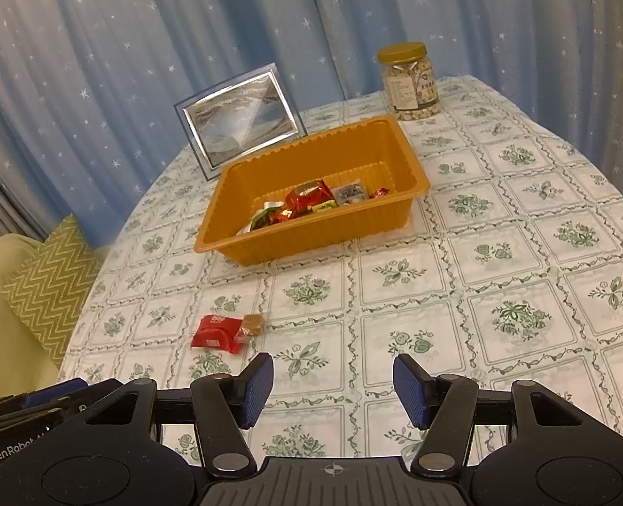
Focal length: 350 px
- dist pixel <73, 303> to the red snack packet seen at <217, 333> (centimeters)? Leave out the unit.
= 86.4
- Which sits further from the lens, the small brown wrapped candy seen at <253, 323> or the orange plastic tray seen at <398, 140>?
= orange plastic tray
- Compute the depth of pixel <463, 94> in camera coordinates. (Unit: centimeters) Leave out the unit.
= 62.4
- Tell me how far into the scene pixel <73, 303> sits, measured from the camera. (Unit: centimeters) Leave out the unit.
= 90.3
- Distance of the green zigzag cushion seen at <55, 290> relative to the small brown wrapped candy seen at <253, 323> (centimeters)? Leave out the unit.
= 91.8
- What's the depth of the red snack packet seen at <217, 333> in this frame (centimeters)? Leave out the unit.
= 33.6
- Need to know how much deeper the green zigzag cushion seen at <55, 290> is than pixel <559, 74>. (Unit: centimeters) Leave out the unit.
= 19.2
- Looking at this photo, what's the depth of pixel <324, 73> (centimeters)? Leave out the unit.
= 78.3
